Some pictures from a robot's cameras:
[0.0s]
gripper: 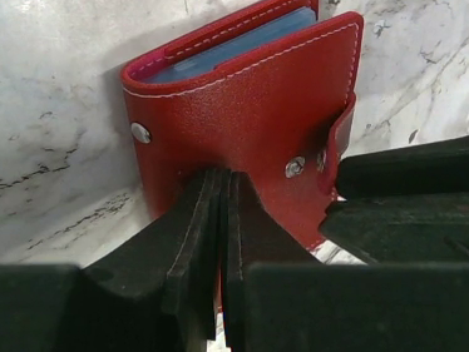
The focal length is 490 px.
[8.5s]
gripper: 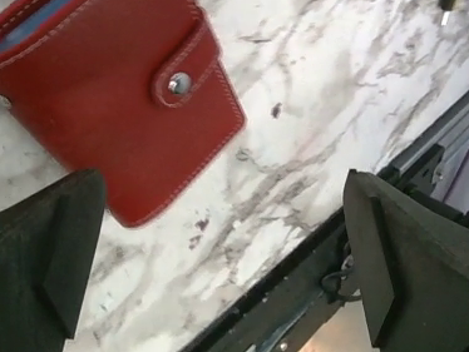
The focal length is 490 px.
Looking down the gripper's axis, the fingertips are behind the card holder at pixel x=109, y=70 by 4.2 cm.
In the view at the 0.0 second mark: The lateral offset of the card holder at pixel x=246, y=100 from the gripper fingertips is 0.7 cm to the right.
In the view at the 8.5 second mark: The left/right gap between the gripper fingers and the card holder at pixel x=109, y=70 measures 4.0 cm to the left.
